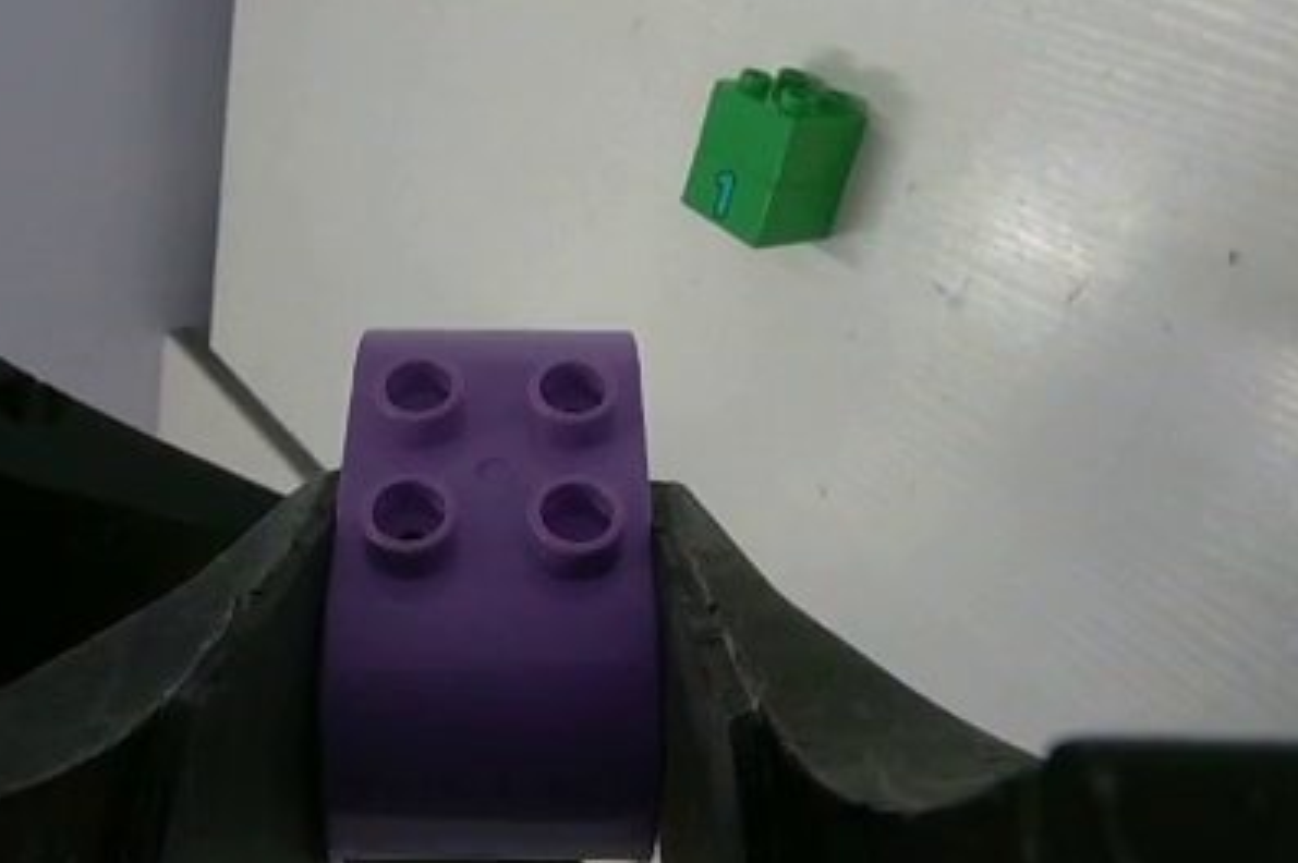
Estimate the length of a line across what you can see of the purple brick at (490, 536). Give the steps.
Physical span ≈ 5.7 cm
Edges: (490, 335), (490, 858)
Apparent span = 858 - 335 = 523 px
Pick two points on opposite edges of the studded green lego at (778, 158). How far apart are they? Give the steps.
Physical span ≈ 4.3 cm
Edges: (702, 133), (847, 182)
Apparent span = sqrt((847 - 702)^2 + (182 - 133)^2) = 153 px
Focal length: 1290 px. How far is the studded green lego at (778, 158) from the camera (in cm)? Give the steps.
Depth = focal length * physical span / apparent span = 1290 * 4.3 / 153 = 36.3 cm
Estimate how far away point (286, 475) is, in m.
0.67
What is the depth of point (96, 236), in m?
0.71
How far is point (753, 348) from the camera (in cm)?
40.4
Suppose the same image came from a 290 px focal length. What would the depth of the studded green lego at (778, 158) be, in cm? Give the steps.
Depth = focal length * physical span / apparent span = 290 * 4.3 / 153 = 8.2 cm
